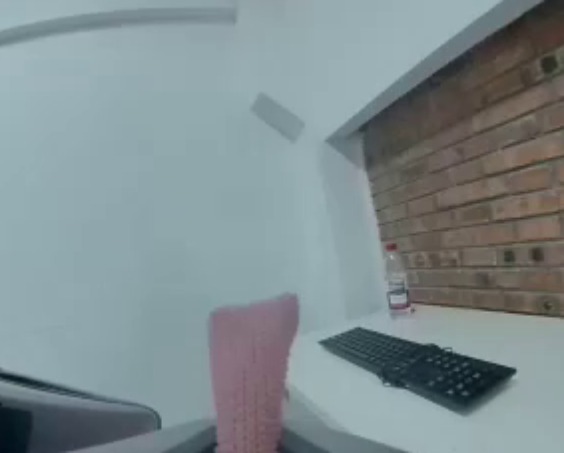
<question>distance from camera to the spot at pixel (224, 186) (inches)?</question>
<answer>Its depth is about 45.1 inches.</answer>
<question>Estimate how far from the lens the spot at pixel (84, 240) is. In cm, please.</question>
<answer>Around 92.3 centimeters.</answer>
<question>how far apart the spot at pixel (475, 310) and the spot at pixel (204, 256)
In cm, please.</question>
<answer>Estimated: 90.3 centimeters.</answer>
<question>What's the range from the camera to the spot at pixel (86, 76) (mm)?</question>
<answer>Looks like 1020 millimeters.</answer>
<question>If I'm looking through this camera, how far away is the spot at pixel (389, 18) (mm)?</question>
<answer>Depth: 768 millimeters.</answer>
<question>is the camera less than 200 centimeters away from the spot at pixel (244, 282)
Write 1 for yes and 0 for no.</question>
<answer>1</answer>
